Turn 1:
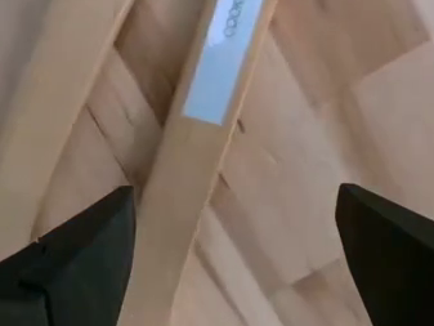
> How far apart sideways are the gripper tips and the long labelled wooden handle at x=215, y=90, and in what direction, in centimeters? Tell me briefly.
0.7 centimetres to the left, roughly.
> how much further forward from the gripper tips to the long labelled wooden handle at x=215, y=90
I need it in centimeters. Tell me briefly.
2.6 centimetres or so.
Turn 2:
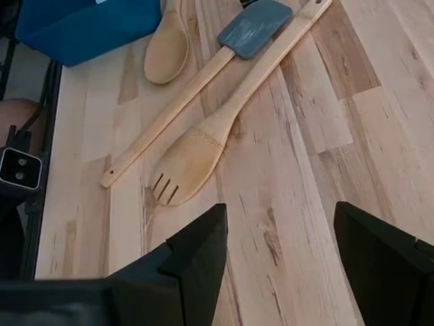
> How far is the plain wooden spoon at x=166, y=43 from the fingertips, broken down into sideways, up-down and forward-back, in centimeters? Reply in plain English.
13.4 centimetres to the left, 6.7 centimetres up and 32.3 centimetres forward, relative to the hand.
